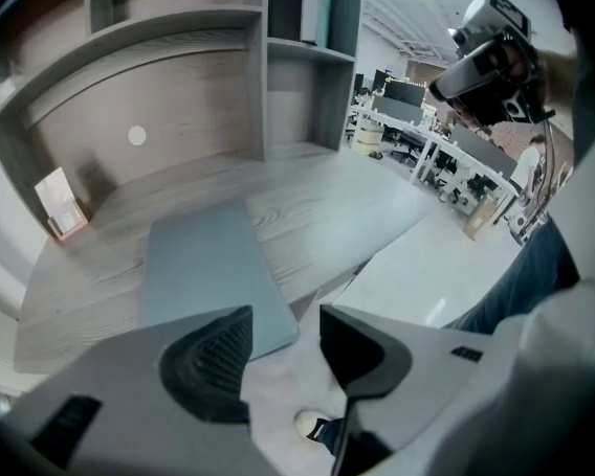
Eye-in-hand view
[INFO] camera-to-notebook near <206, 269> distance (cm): 17
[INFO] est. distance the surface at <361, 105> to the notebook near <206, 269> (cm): 324
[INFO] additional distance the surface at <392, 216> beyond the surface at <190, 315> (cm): 14
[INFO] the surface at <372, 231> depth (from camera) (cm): 24
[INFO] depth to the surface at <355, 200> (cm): 29
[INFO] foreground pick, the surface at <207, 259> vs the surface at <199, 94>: surface at <207, 259>
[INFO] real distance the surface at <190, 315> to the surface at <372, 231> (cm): 27
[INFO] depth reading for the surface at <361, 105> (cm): 210
